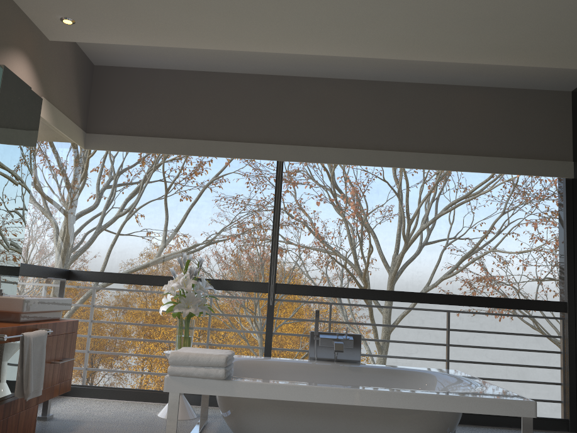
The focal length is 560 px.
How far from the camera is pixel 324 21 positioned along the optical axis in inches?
146

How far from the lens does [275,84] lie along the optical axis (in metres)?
5.17

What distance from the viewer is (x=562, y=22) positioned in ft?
11.7

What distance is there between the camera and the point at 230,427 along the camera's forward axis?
3.39 meters

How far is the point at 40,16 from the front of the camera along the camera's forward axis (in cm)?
384

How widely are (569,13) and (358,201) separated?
48.8 ft

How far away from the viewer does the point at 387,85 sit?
5.18m

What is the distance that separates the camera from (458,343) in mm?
6466

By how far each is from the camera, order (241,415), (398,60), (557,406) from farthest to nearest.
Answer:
(557,406), (398,60), (241,415)

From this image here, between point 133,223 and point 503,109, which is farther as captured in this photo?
point 133,223

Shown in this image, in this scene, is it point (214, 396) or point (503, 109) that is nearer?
point (214, 396)

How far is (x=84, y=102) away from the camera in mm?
5006

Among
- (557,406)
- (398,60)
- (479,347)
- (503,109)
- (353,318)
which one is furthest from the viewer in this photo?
(353,318)

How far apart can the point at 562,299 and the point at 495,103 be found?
498 cm

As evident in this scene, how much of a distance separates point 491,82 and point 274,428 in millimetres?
3623

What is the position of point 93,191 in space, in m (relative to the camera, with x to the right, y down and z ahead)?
(-2.64, -0.34, 7.48)

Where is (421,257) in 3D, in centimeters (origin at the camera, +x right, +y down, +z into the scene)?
(160, 49, 676)

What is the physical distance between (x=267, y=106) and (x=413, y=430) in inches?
122

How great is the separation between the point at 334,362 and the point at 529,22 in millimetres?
2678

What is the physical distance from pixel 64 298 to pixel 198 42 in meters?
2.07

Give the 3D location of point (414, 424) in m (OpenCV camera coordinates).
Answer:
(0.71, 1.17, 3.16)

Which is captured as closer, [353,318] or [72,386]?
[72,386]

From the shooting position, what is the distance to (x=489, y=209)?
702cm
